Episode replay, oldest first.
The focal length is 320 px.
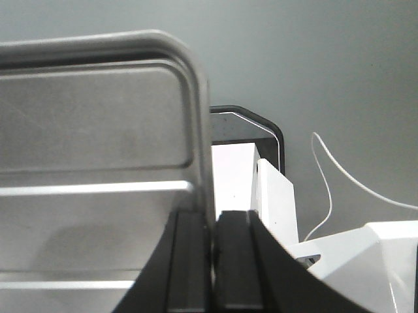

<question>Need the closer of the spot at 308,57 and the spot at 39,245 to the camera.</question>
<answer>The spot at 39,245.</answer>
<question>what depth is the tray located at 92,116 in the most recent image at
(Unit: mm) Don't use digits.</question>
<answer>One hundred nine millimetres.</answer>
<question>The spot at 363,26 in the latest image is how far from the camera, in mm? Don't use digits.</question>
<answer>Eight hundred sixty-two millimetres.</answer>
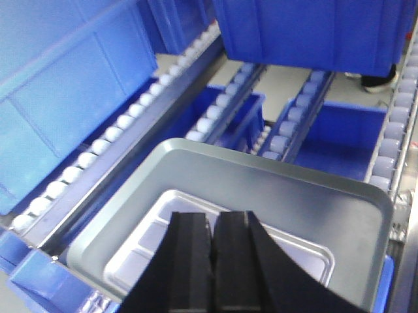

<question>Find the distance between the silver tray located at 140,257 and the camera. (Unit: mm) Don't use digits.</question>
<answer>Four hundred three millimetres.</answer>
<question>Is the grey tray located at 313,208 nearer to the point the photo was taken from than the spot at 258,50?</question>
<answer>Yes.</answer>
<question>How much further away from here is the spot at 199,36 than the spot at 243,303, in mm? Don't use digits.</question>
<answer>Six hundred seventy-seven millimetres.</answer>
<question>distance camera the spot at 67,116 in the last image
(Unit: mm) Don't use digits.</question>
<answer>Five hundred forty-eight millimetres.</answer>
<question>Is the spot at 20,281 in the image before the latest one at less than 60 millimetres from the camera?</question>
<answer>No.</answer>
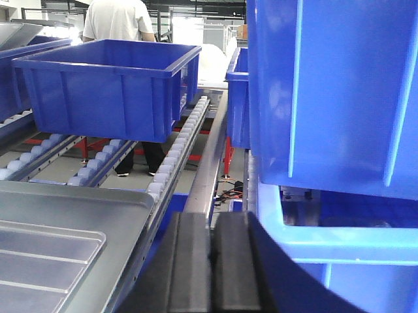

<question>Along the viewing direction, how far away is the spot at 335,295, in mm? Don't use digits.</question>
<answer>Seventy-one millimetres.</answer>
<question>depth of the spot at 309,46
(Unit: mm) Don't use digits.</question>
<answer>Two hundred twenty millimetres.</answer>
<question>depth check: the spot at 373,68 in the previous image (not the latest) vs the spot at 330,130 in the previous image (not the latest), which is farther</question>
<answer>The spot at 330,130 in the previous image (not the latest).</answer>
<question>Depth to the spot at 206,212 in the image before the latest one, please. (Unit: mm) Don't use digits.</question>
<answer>Four hundred eighteen millimetres.</answer>
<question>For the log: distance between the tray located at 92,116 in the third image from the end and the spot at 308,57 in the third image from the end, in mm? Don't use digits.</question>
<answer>Nine hundred twelve millimetres.</answer>
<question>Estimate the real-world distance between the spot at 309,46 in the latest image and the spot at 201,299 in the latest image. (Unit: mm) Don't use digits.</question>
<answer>One hundred ninety-three millimetres.</answer>
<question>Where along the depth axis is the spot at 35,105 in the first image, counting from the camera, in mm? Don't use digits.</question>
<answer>One hundred nine millimetres.</answer>
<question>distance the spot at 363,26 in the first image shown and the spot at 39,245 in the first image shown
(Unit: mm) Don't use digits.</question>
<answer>Nine hundred forty-seven millimetres.</answer>
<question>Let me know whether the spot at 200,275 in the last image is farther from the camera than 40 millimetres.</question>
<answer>Yes.</answer>
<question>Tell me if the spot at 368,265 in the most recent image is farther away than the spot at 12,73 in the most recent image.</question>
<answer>No.</answer>
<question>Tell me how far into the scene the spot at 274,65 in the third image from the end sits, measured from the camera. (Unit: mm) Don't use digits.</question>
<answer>Nine hundred fifty-two millimetres.</answer>
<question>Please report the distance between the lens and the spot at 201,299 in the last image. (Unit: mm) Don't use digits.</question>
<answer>Seventy-two millimetres.</answer>
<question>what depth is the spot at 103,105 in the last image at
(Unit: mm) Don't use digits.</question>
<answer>Seven hundred sixteen millimetres.</answer>
